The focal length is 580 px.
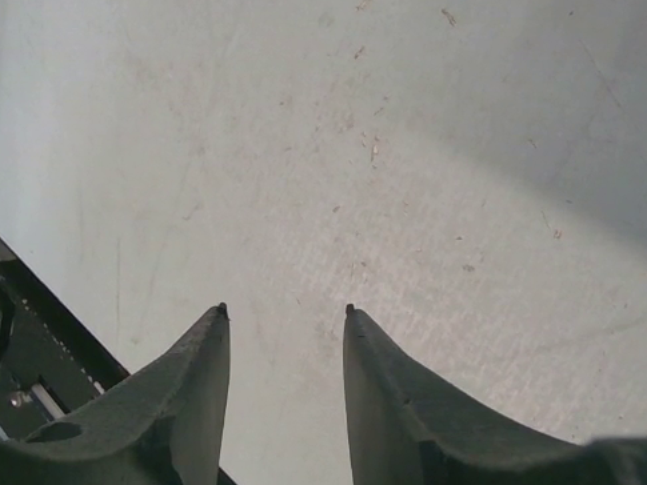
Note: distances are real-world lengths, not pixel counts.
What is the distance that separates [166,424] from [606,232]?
0.523ft

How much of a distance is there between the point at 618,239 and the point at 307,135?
0.12m

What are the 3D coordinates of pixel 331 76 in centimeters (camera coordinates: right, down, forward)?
(0.3, -6.8, 23.7)

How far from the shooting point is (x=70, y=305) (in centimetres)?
37.0

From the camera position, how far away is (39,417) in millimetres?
405

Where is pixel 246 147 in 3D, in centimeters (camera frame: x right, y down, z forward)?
(-3.6, -4.4, 26.7)

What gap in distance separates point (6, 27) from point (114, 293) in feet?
0.66

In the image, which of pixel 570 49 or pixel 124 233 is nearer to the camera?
pixel 570 49

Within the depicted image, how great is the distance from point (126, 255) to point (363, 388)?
0.837 feet

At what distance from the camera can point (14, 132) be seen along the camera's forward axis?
384mm

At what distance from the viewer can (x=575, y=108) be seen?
7.38 inches

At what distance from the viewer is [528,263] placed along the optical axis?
0.20 m

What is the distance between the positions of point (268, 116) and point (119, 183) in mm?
116

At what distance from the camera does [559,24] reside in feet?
0.61

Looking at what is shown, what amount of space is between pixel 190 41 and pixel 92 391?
0.23 meters

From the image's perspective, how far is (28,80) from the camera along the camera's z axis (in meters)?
0.37

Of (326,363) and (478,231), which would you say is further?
(326,363)

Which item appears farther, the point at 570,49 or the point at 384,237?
the point at 384,237

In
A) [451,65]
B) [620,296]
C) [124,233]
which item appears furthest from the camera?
[124,233]

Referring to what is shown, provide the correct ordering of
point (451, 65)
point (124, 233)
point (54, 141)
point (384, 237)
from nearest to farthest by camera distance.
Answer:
point (451, 65)
point (384, 237)
point (124, 233)
point (54, 141)

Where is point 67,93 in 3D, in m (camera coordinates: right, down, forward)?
(-0.157, -0.091, 0.343)

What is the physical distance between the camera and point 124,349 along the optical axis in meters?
0.34

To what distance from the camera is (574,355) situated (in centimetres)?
19.6
